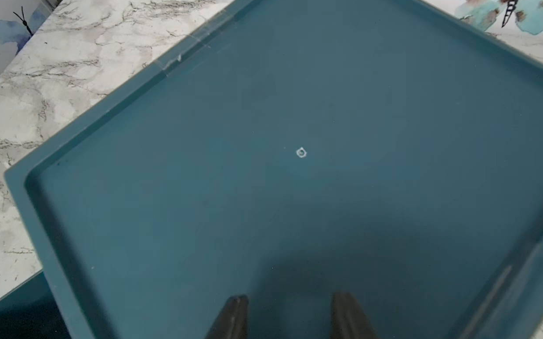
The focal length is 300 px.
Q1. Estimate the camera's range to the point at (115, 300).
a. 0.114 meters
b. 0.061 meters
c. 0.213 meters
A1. a

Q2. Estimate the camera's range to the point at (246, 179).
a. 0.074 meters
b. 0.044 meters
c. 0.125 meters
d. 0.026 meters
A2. c

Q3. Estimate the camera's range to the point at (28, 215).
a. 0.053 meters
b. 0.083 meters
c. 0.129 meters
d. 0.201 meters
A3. c

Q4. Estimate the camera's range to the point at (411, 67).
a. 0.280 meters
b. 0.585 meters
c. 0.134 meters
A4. c

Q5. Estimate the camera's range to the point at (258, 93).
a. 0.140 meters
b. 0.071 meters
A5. a

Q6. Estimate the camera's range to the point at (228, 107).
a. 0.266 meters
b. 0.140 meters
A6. b

